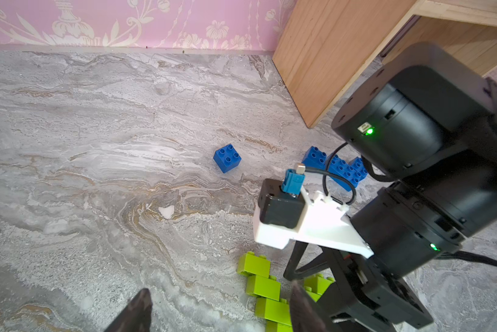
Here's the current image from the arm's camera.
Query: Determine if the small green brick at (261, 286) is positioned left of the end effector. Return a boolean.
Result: false
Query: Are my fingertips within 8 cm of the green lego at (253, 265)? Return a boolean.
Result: false
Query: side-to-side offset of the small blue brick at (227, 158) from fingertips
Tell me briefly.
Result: For the small blue brick at (227, 158): 0.8 cm right.
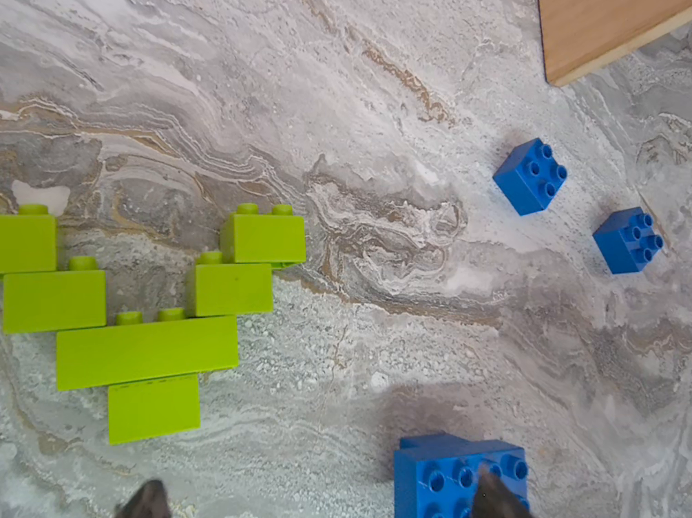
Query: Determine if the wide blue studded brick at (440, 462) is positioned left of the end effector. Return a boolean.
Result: false
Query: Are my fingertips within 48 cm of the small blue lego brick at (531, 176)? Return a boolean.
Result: true
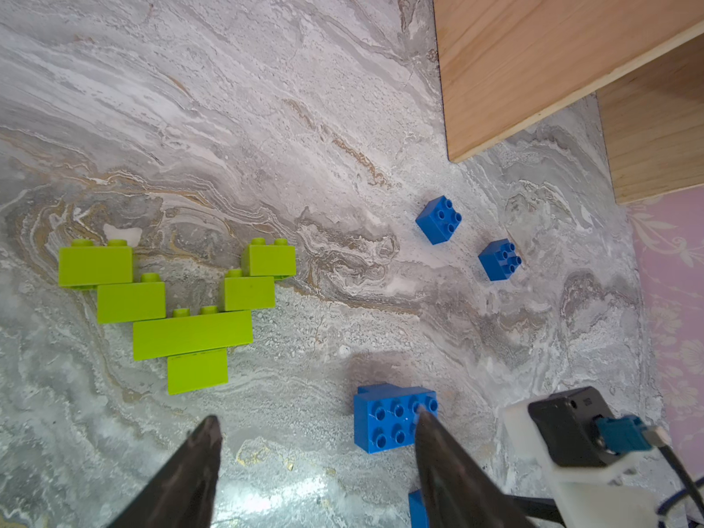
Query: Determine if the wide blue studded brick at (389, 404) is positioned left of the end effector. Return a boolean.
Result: false
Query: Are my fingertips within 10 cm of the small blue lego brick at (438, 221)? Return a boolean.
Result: false
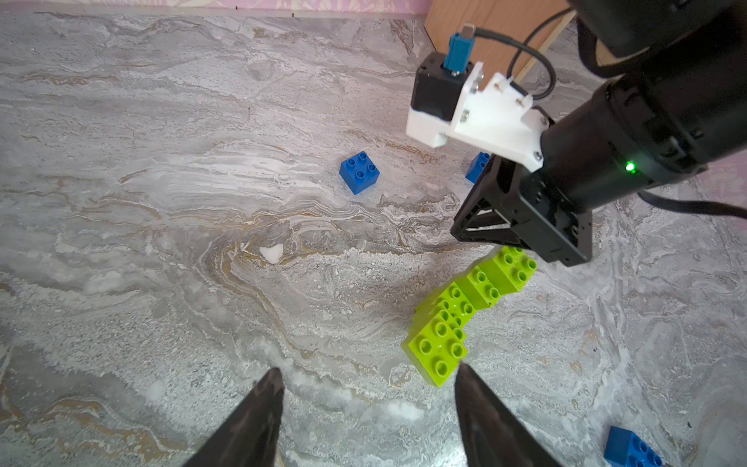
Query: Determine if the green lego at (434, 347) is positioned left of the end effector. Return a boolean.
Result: false
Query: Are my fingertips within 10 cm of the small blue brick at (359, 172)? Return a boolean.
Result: false
